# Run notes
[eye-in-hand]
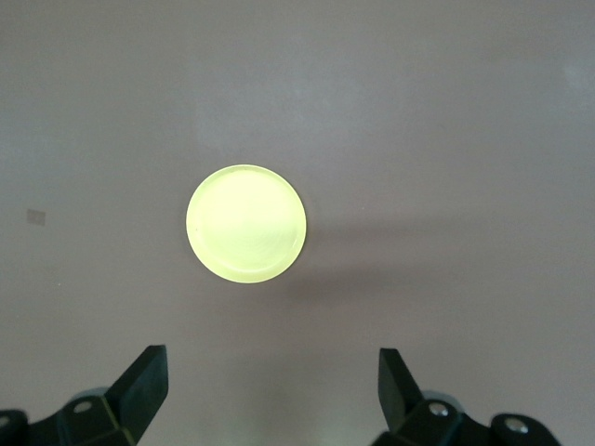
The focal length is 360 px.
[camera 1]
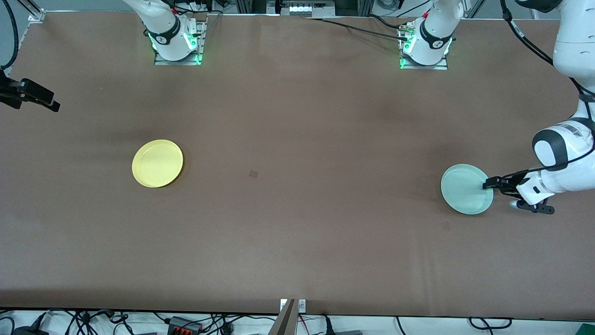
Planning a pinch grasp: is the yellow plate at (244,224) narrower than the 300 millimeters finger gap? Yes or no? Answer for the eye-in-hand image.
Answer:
Yes.
